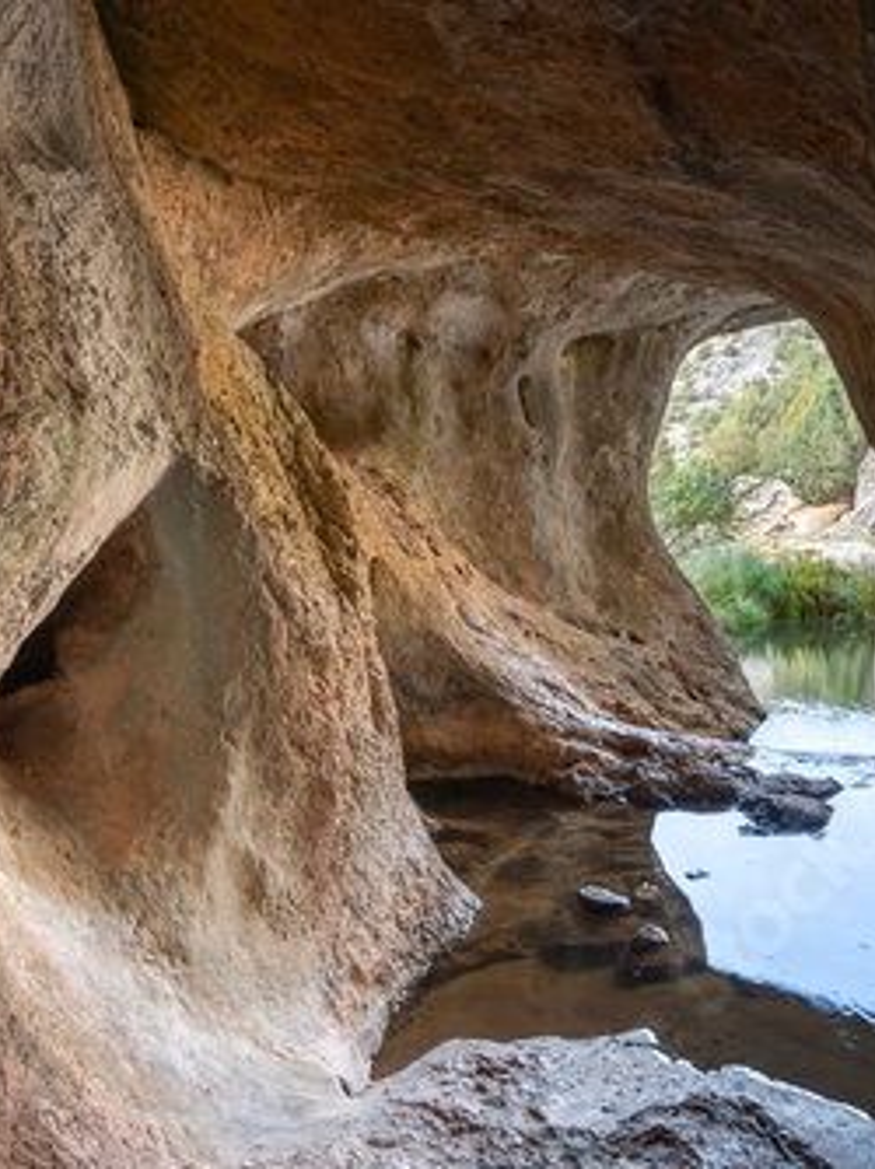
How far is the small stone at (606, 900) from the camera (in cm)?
431.4
